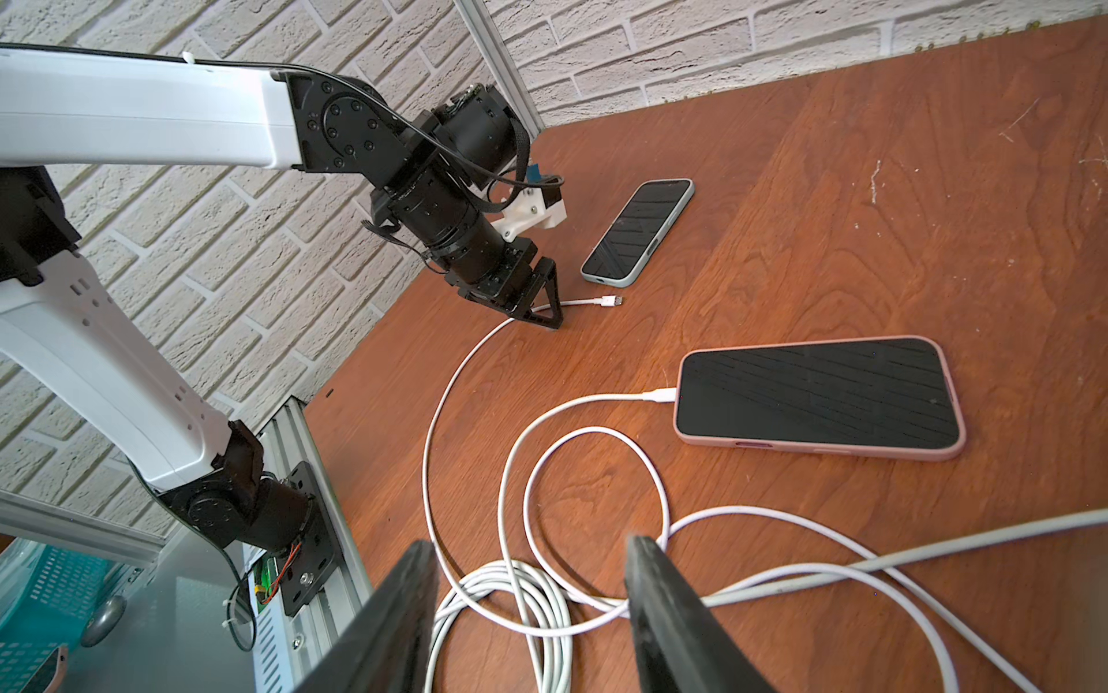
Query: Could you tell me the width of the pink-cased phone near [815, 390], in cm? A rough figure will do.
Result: 8
